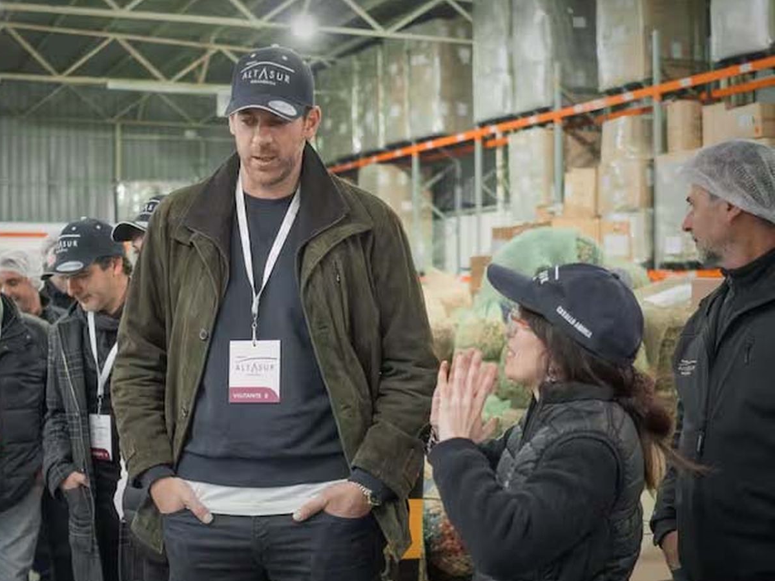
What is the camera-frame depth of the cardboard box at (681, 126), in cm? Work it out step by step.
Edges: (683, 99), (683, 152)
Actual size parallel to the image plane ≈ 36.7 cm
Size in the image = 152 − 99 = 53 px
Focal length ≈ 1030 px
Distance = focal length × actual size ÷ size in the image = 1030 × 36.7 ÷ 53 = 713.2 cm
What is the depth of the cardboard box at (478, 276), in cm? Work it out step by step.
Edges: (487, 255), (472, 293)
Actual size parallel to the image plane ≈ 27.1 cm
Size in the image = √((487 − 472)² + (293 − 255)²) = 41 px
Distance = focal length × actual size ÷ size in the image = 1030 × 27.1 ÷ 41 = 680.8 cm
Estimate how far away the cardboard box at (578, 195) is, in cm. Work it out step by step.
Edges: (580, 168), (580, 216)
Actual size parallel to the image plane ≈ 37.4 cm
Size in the image = 216 − 168 = 48 px
Distance = focal length × actual size ÷ size in the image = 1030 × 37.4 ÷ 48 = 802.5 cm
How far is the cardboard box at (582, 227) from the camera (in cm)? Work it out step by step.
Edges: (551, 220), (601, 238)
Actual size parallel to the image plane ≈ 36.8 cm
Size in the image = √((601 − 551)² + (238 − 220)²) = 53 px
Distance = focal length × actual size ÷ size in the image = 1030 × 36.8 ÷ 53 = 715.2 cm
